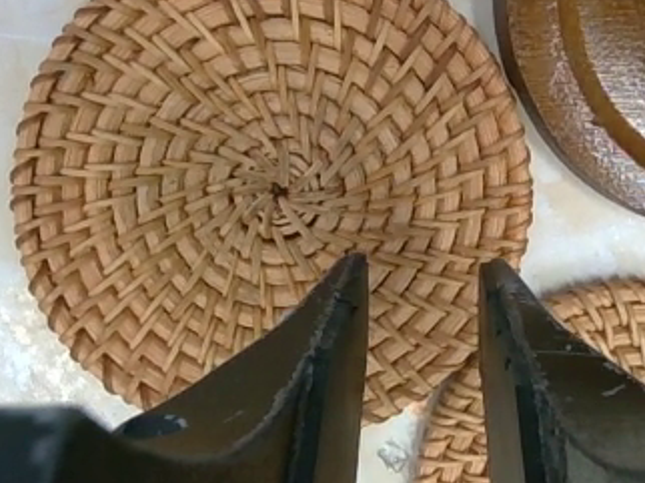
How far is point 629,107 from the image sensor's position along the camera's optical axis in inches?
6.21

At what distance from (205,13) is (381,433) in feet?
0.331

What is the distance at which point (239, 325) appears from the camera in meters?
0.172

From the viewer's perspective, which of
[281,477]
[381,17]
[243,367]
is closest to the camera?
[281,477]

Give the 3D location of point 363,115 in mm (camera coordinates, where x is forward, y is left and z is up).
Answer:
(162, -9, 26)

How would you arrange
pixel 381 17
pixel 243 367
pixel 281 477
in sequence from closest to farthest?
pixel 281 477 → pixel 243 367 → pixel 381 17

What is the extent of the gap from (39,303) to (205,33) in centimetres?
6.5

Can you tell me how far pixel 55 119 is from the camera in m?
0.161

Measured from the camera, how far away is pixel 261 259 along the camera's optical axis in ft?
0.555

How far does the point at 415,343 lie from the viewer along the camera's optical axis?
0.567ft

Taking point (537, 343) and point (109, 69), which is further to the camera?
point (109, 69)

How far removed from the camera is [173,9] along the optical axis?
0.513 ft

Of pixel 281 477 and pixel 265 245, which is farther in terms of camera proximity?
pixel 265 245

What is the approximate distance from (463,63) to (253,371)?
0.300 ft

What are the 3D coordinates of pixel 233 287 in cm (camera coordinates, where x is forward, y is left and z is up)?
(17.0, 1.8, -0.9)

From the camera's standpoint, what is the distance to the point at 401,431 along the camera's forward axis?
7.23 inches

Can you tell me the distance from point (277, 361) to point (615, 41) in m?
0.104

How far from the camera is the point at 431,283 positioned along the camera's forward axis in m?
0.170

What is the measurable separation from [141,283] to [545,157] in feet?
0.299

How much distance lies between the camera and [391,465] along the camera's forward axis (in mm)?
185

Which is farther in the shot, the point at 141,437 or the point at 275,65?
the point at 275,65

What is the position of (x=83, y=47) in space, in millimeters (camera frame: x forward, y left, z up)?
(159, 47, 39)

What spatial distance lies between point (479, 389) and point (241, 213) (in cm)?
6.6
